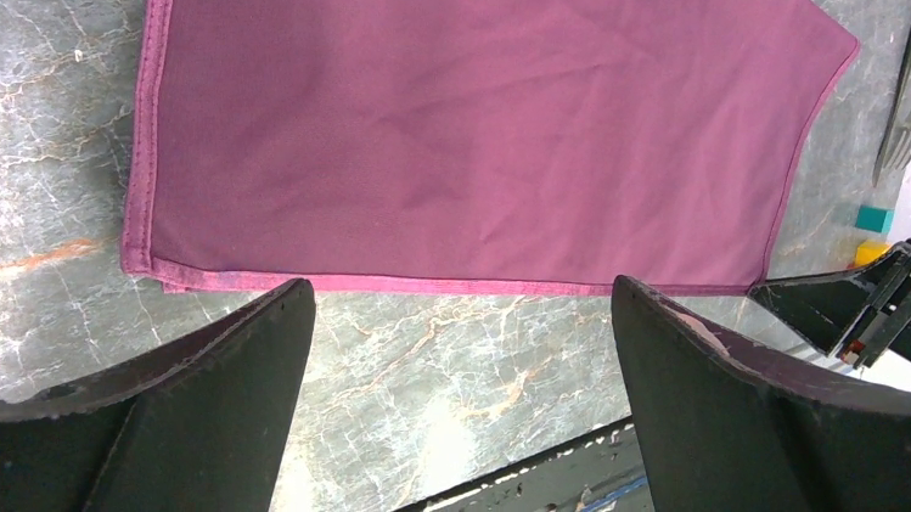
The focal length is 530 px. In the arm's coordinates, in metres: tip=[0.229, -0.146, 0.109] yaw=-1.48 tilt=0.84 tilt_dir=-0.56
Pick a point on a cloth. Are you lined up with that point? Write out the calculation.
Cloth: pixel (471, 110)
Spot straight below the gripper: (332, 219)
Gap right in the image ~ 0.072 m
Gap up in the image ~ 0.045 m
Image right, in the arm's axes = (cos(yaw), sin(yaw)) = (cos(-1.48), sin(-1.48)) = (0.091, -0.996)
Image up, in the arm's axes = (-sin(yaw), cos(yaw)) = (0.996, 0.091)
Move = gap right * image right + gap up * image up = 0.072 * (0.091, -0.996) + 0.045 * (0.996, 0.091) = (0.051, -0.068) m
Goal = tip + move = (0.229, -0.146) + (0.051, -0.068) = (0.280, -0.214) m
Distance to move = sqrt(0.051**2 + (-0.068)**2) = 0.085 m
Lined up (within 0.02 m)? 0.085 >= 0.02, so no
